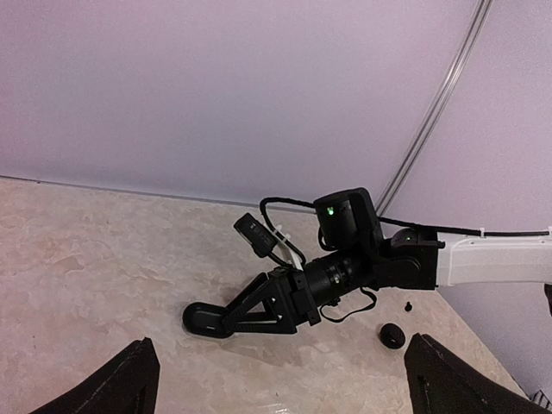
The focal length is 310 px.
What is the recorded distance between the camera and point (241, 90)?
21.57 inches

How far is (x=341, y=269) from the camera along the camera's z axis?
0.35 meters

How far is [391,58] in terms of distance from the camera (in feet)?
2.10

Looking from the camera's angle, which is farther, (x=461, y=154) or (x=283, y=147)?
(x=461, y=154)

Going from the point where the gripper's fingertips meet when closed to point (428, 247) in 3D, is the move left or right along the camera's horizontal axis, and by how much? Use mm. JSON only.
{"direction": "right", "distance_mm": 165}

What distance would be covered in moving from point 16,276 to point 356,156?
2.521 ft

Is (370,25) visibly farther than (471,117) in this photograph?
No

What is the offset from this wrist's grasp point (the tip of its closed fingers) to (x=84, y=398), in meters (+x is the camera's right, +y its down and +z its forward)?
(-0.051, -0.002, -0.038)

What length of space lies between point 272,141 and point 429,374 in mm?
599

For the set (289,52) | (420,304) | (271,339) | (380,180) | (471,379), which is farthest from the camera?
(380,180)

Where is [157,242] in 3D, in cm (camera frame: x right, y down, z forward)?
(-18.6, 5.5, 44.8)

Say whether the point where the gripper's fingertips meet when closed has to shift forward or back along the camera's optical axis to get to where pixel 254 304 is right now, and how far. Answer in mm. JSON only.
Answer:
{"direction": "forward", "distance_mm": 230}

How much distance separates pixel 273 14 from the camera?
48.0 centimetres

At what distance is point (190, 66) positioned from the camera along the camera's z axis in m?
0.48

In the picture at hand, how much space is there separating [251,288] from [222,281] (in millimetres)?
89

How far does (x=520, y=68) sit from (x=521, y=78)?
31 mm

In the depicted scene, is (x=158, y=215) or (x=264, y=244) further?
(x=158, y=215)

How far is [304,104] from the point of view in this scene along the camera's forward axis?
2.049ft

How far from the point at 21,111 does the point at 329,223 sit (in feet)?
1.75

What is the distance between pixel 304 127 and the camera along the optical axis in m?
0.66

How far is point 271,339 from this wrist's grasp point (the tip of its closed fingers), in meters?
0.31

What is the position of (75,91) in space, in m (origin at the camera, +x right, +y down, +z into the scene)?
(-0.339, -0.195, 0.409)

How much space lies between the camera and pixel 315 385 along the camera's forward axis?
0.34 meters

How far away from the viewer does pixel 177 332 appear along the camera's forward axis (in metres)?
0.33

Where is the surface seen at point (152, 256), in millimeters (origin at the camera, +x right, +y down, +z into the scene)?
(-183, 72, 418)

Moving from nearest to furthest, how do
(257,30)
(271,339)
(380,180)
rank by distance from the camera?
1. (271,339)
2. (257,30)
3. (380,180)

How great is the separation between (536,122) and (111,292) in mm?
942
